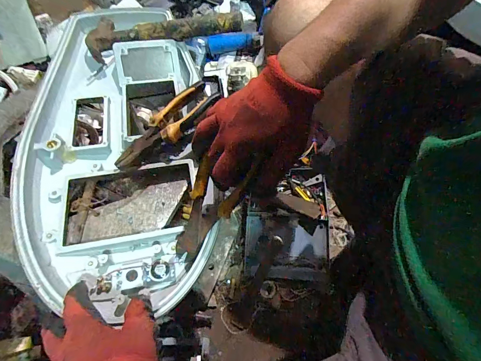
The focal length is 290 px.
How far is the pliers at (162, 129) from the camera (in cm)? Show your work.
Edge pixels: (216, 76), (129, 170)
Physical size parallel to the image plane ≈ 20.2 cm
Size in the image = √((216 − 129)² + (170 − 76)²) = 128 px
Depth = focal length × physical size / size in the image = 290 × 20.2 / 128 = 45.8 cm
